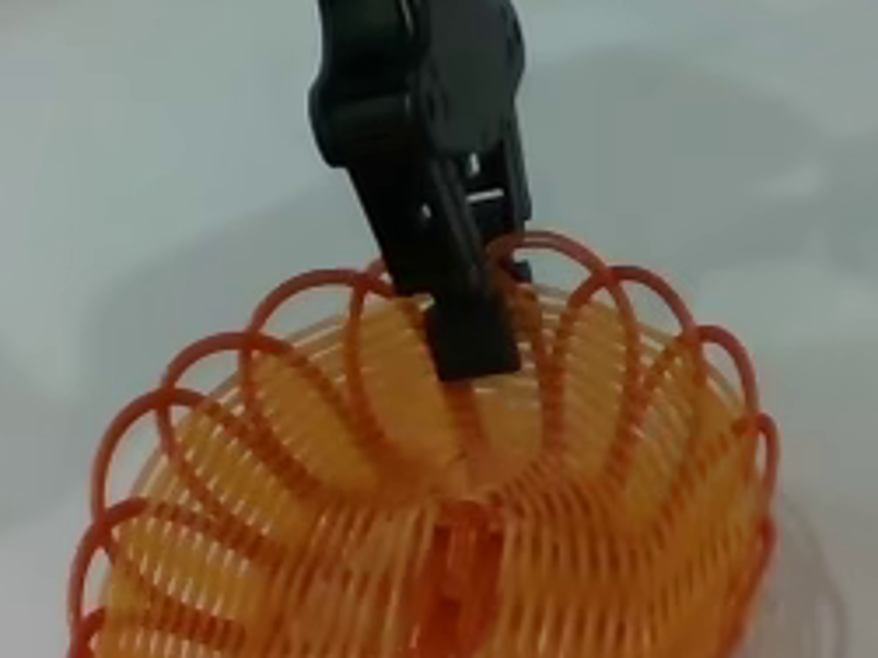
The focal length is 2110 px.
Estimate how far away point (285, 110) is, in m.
0.674
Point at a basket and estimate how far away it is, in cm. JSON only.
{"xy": [397, 617], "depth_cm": 45.8}
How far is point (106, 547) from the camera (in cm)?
47.0
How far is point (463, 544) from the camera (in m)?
0.472
